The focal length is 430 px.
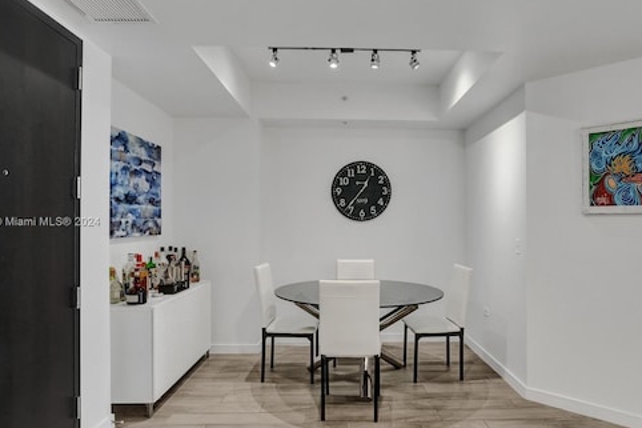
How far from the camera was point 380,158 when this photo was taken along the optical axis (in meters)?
4.83

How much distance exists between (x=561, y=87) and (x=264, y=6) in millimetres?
2210

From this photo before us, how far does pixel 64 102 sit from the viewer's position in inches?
96.7

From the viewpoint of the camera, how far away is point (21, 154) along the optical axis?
2145mm

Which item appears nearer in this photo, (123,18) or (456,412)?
(123,18)

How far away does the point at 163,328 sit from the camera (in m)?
3.19

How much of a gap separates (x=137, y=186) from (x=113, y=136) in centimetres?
49

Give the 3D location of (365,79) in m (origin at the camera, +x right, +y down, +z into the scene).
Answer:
(0.46, -1.36, 4.40)

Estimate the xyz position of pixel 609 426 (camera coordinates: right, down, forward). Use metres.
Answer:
(1.92, 1.41, 2.72)

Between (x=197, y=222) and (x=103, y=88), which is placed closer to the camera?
(x=103, y=88)

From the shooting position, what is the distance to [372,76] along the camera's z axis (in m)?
4.32

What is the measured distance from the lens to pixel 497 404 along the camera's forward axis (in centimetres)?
308

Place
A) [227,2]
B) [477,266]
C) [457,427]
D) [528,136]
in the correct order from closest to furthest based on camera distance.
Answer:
[227,2]
[457,427]
[528,136]
[477,266]

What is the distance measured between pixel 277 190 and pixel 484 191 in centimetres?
218

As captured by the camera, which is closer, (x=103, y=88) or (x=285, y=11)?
(x=285, y=11)

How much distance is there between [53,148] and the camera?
2.37m

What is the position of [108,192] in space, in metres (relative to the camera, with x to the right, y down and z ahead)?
(-1.33, -0.13, 2.87)

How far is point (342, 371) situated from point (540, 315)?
68.4 inches

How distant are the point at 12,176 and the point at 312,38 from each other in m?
1.67

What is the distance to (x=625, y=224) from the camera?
9.04 feet

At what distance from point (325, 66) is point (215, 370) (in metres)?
2.94

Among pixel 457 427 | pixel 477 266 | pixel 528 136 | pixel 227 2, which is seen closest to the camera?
pixel 227 2

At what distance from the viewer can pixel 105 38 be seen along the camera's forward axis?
8.75 feet
